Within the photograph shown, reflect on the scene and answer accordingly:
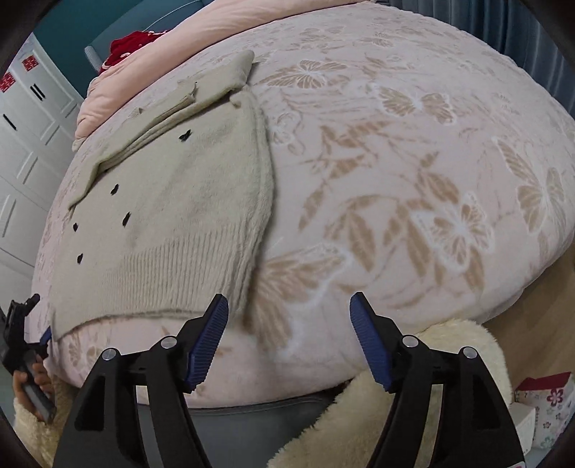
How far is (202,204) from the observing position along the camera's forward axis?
0.188 metres

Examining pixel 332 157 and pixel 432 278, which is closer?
pixel 432 278

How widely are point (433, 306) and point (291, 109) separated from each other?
247mm

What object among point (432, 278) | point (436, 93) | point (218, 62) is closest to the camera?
point (432, 278)

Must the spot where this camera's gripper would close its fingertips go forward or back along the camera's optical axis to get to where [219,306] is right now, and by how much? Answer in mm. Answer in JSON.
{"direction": "back", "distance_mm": 26}

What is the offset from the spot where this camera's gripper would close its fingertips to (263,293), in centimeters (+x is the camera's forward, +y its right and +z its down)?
(2.4, -1.9, 0.0)

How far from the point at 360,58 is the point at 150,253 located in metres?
0.424

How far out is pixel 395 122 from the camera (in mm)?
184

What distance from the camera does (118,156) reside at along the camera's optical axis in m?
0.312

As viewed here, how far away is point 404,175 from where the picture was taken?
0.157 metres

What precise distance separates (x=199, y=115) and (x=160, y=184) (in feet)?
0.431

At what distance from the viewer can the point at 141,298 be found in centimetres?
17.5

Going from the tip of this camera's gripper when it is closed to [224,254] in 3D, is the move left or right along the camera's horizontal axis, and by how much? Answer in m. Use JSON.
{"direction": "left", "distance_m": 0.049}

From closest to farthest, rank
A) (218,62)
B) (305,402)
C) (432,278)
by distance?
1. (432,278)
2. (305,402)
3. (218,62)

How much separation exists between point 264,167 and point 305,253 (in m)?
0.082

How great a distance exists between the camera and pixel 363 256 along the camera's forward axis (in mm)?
144

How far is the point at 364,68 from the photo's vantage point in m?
0.251

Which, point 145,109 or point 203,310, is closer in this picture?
point 203,310

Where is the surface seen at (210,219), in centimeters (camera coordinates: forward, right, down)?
(17.8, -6.6, -1.9)

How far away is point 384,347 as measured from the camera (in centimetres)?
7.0

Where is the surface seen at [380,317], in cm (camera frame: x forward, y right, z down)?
(8.9, 4.0, 3.4)

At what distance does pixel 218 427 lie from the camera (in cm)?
15.0

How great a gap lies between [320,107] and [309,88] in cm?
5.9

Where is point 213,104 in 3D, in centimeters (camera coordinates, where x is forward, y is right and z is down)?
(27.2, -11.3, -20.5)

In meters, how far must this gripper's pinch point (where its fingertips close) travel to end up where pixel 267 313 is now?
0.028

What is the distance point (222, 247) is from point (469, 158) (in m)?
0.236
